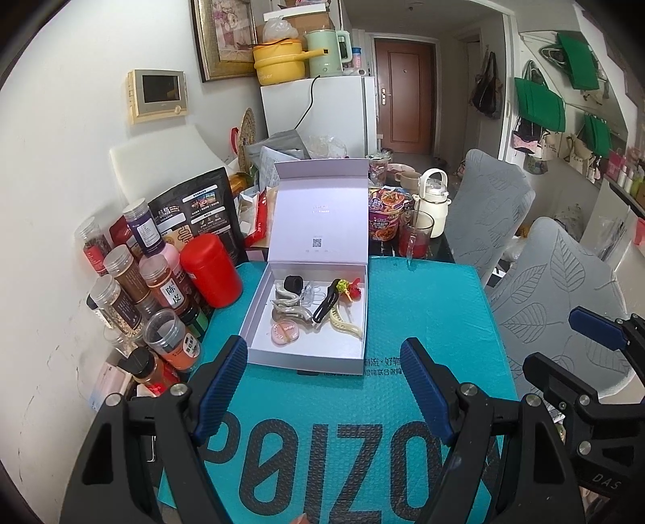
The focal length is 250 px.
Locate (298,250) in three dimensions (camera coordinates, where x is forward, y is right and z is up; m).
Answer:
(0.547, -0.050, 0.050)

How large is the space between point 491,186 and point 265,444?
1.00 meters

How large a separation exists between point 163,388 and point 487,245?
966 mm

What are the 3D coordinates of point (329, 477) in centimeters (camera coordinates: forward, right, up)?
(27.5, 1.2, -30.2)

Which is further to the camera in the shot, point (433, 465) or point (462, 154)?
point (462, 154)

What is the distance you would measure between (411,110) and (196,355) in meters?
4.12

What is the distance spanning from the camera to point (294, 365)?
16.07 inches

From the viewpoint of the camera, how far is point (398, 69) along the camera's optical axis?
261.4 cm

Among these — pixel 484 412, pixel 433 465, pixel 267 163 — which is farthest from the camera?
pixel 267 163

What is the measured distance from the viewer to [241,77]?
79.9cm

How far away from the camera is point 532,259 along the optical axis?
17.05 inches

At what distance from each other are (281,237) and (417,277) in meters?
0.33

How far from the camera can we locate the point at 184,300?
0.45m

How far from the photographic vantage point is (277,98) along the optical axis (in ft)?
2.94

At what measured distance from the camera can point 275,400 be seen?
380 millimetres

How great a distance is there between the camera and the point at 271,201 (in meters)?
0.61

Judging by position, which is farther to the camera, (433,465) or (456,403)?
(433,465)

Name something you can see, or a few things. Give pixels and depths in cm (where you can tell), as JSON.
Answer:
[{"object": "pale lilac box", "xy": [258, 318], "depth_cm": 49.7}, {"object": "black hair tie", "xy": [293, 285]}, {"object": "cream clip", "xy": [344, 324], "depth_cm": 46.1}, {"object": "teal mailer", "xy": [363, 423], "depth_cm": 33.7}, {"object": "red canister", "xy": [211, 269], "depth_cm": 47.7}, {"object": "red-filled glass", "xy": [415, 240]}]
